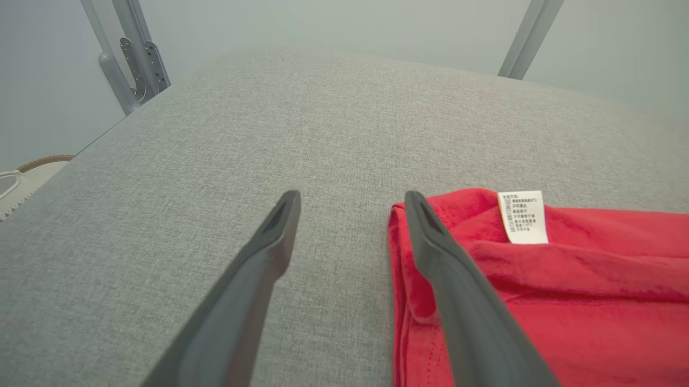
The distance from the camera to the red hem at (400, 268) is 0.151 m.
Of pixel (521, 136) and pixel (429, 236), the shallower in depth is pixel (429, 236).
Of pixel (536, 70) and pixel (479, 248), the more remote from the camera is pixel (536, 70).
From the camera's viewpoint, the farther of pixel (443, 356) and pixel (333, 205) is pixel (333, 205).
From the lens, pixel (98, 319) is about 0.129 m away.
